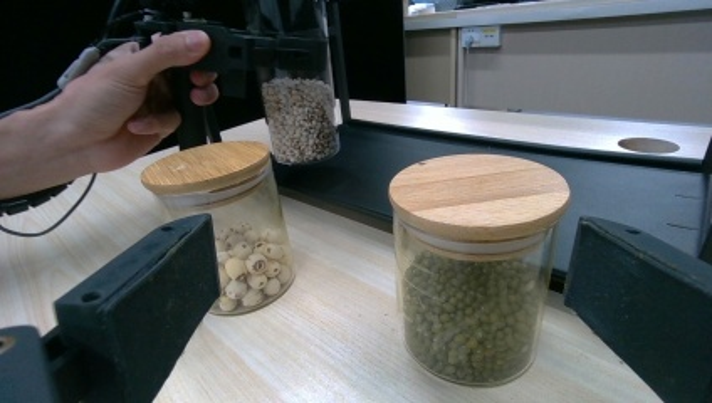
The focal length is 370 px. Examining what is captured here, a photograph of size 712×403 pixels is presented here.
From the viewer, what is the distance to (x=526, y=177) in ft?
0.552

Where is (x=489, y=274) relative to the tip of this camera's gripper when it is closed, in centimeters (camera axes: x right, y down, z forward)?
(4.6, 2.3, 3.6)

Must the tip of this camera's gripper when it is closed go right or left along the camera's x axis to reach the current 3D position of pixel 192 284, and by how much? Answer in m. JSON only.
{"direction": "left", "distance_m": 0.044}

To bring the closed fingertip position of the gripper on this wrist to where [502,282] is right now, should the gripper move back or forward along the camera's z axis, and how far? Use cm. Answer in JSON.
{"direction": "forward", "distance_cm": 3.8}

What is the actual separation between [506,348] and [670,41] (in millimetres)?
1843

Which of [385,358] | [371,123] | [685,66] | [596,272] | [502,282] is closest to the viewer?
[596,272]

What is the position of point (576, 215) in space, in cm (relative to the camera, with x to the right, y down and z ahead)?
(17.5, 1.1, 28.8)

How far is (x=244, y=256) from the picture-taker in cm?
22.7

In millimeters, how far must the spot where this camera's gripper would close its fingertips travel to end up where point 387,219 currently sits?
191

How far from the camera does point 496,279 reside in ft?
0.490

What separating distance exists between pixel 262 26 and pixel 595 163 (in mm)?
346

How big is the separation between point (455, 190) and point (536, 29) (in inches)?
74.10

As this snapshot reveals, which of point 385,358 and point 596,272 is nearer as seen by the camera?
point 596,272

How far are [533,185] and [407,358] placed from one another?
0.365 feet

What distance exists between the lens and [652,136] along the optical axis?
1.428 ft

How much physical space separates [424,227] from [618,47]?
1.869 m

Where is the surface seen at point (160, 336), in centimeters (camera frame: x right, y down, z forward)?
(-3.6, 2.5, 6.8)

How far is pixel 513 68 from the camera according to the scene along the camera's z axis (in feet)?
5.955

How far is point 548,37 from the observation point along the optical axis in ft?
5.462

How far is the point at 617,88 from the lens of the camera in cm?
158.8

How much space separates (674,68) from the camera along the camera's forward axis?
4.751 ft

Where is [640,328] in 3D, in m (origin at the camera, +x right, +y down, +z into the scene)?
(0.058, 0.026, 0.073)

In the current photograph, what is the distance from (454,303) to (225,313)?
0.503 ft

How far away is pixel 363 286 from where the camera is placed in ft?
0.830

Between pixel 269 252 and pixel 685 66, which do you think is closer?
pixel 269 252

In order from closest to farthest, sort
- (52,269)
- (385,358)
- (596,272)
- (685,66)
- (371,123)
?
(596,272) → (385,358) → (52,269) → (371,123) → (685,66)

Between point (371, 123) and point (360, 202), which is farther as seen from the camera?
point (371, 123)
